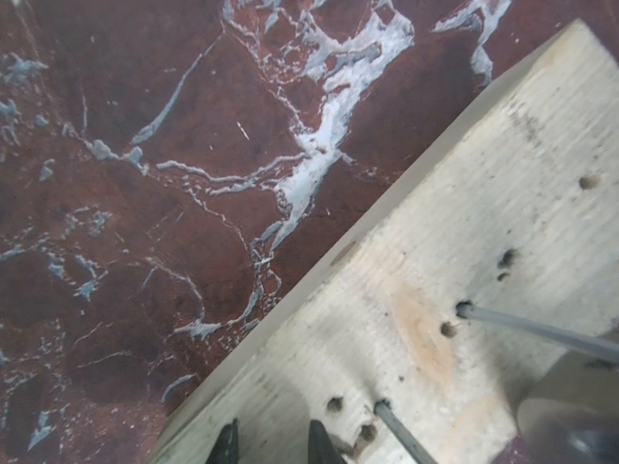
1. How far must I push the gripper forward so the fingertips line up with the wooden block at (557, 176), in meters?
0.04 m.
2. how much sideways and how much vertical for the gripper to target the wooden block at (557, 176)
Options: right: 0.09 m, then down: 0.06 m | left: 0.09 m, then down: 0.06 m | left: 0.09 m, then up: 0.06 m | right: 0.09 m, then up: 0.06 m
right: 0.09 m, then up: 0.06 m
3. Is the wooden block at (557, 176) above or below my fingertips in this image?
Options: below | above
above
